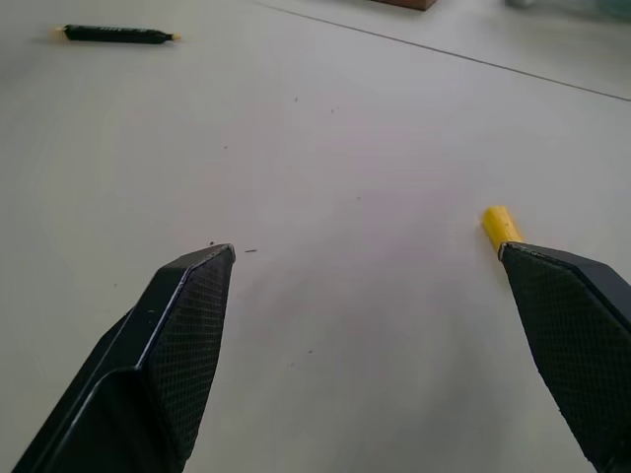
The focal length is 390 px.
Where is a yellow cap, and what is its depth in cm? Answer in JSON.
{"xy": [498, 224], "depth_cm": 16.3}
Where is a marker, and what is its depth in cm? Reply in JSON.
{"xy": [71, 32], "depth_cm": 30.9}
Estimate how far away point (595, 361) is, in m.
0.066
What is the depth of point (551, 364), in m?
0.079
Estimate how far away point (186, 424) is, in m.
0.069
